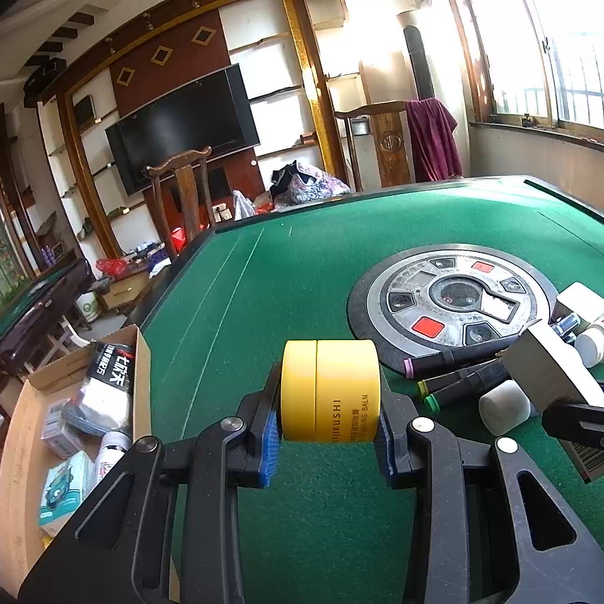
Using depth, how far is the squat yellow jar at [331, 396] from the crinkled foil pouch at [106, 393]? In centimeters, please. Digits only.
20.9
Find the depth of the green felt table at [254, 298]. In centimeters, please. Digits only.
34.7
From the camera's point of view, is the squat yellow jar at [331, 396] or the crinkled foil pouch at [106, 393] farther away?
crinkled foil pouch
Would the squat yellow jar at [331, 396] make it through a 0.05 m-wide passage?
Yes
